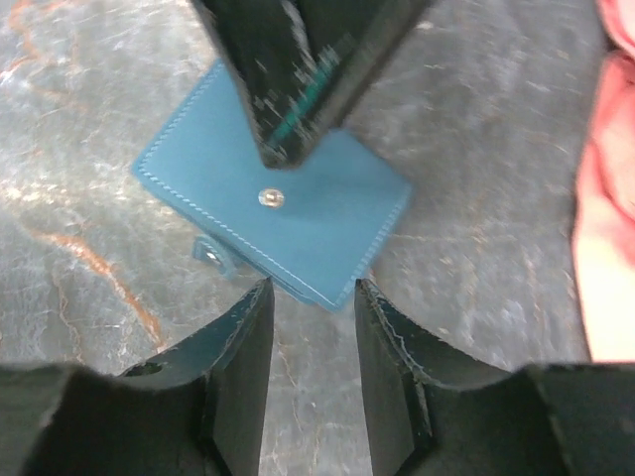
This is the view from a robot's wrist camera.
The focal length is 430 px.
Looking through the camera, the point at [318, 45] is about 10 cm away.
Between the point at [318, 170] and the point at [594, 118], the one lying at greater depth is the point at [594, 118].
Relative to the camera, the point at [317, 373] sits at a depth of 23 cm.
